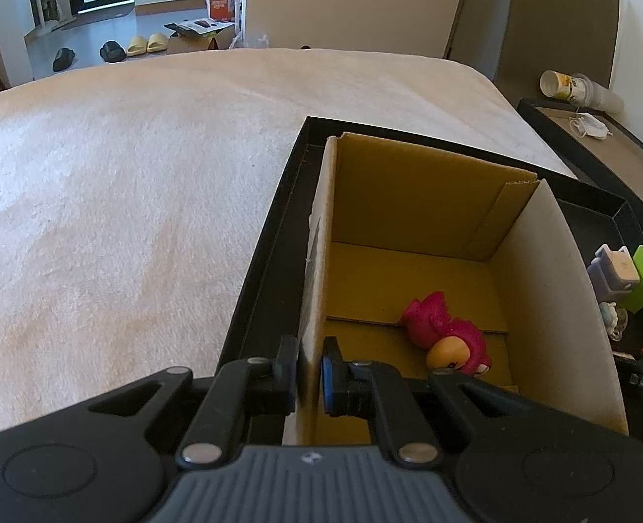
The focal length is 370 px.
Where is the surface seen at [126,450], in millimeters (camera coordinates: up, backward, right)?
(-34, -53, -35)

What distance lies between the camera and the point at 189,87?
43.8 centimetres

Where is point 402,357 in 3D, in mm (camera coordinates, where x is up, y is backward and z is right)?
(-61, -225, 51)

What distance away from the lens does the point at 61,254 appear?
0.826ft

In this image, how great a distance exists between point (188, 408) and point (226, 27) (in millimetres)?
1621

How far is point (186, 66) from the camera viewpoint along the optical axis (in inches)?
18.76

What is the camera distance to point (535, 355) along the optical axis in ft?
0.669

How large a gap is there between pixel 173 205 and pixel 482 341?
26.4 cm

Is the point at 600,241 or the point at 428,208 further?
the point at 600,241

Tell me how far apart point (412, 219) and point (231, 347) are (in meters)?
0.148

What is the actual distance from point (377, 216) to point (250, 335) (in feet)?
0.385

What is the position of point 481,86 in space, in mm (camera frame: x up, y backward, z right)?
(290, -525, 270)

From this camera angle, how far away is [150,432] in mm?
60

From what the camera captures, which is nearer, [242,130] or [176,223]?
[176,223]

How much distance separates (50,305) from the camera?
22.0cm

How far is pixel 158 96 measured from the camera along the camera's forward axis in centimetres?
41.9

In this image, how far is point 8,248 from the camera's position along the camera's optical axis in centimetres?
24.6

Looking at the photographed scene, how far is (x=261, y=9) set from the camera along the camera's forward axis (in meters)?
1.191

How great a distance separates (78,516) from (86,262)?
0.264 m

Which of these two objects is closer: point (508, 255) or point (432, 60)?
point (508, 255)

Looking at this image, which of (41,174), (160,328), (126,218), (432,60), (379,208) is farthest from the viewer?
(432,60)

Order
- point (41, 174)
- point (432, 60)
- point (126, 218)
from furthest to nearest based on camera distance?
point (432, 60) → point (41, 174) → point (126, 218)

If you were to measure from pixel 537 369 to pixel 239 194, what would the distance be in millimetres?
273
